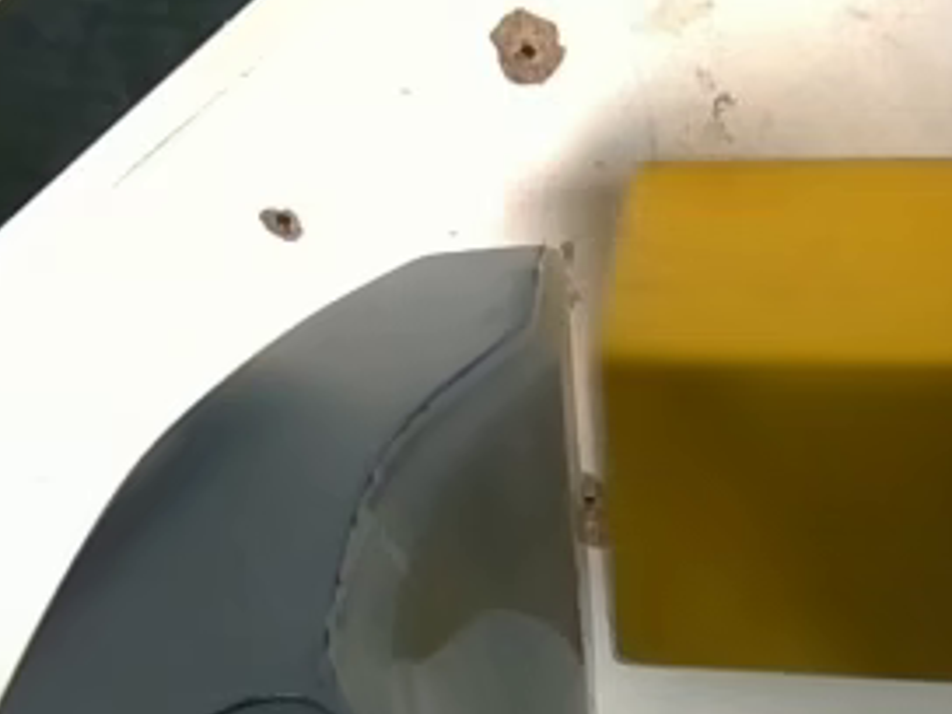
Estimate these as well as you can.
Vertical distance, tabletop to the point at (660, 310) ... 39 millimetres
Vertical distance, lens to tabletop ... 139 millimetres
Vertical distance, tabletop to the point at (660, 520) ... 48 millimetres
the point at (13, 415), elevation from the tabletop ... 0 millimetres
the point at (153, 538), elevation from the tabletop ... 77 millimetres
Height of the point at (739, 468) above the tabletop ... 47 millimetres
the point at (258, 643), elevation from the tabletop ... 86 millimetres
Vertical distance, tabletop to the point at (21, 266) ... 0 millimetres
